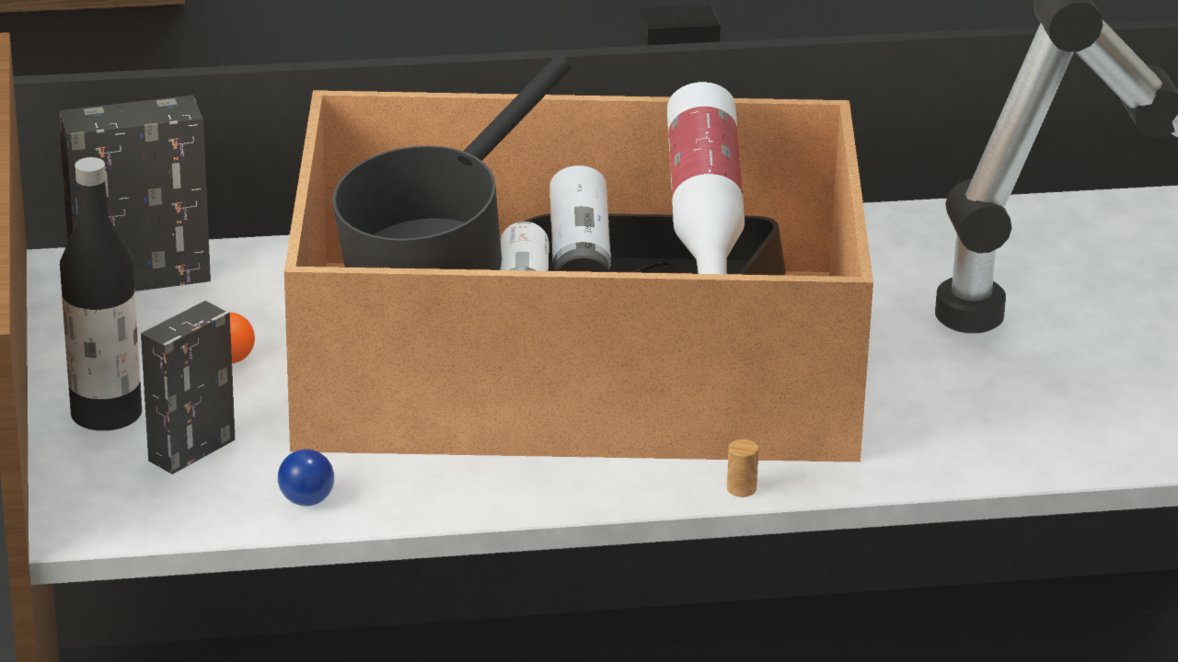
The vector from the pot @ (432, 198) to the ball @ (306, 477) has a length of 36 cm.
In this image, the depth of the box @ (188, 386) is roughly 347 cm.
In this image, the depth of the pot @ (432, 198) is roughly 360 cm.
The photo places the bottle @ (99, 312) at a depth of 349 cm.
